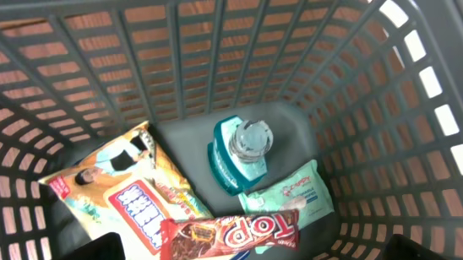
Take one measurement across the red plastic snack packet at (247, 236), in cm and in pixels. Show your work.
Real span ≈ 16.4 cm
Endpoints: (162, 243), (297, 233)
Span in the image = √((297 - 162)² + (243 - 233)²) = 135 px
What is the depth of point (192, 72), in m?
0.27
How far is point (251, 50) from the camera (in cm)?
27.1
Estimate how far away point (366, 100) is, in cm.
30.3
